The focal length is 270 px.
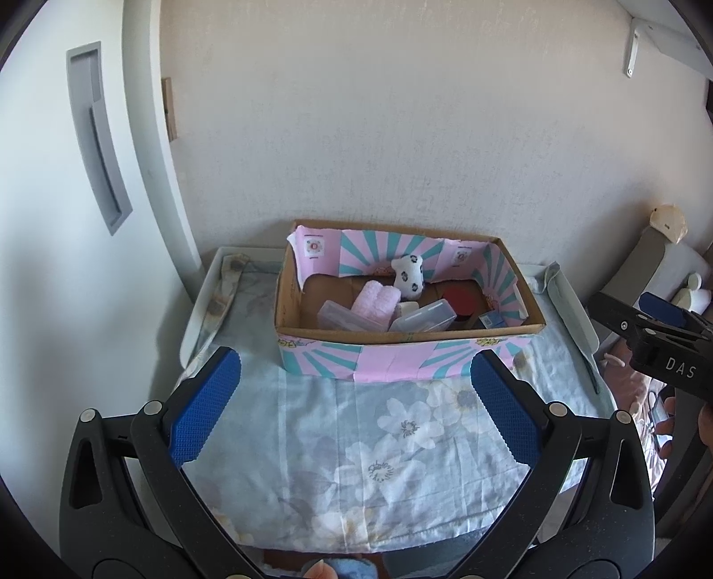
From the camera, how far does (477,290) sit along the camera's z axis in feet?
1.507

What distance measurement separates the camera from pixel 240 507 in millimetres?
216

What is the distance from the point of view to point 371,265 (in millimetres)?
444

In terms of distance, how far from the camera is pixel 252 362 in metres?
0.351

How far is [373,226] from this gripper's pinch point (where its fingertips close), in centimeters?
30.3

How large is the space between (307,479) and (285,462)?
3.4 cm

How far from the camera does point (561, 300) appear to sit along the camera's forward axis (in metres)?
0.469

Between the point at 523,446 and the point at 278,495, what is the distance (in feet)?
0.972

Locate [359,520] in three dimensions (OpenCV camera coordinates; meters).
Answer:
(0.005, 0.275, 0.233)

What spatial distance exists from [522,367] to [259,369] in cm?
41.6

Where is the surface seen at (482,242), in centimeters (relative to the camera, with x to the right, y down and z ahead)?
(21.1, -7.2, 42.0)

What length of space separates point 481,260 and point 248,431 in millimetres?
447

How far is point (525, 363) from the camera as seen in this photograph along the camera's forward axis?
0.391m

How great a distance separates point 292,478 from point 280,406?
9.6cm

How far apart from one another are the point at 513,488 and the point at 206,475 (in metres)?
0.415

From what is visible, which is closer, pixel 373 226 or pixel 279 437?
pixel 279 437

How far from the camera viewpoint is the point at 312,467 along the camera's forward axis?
274 mm

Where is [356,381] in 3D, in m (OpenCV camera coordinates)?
(0.001, 0.130, 0.362)

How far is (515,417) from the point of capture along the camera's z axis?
6.9 centimetres

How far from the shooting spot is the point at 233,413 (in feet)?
0.972

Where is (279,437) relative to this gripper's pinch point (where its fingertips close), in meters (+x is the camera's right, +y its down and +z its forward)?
(-0.094, 0.151, 0.160)

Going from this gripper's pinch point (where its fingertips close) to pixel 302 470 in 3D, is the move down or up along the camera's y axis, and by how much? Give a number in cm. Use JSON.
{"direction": "down", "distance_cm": 18.5}
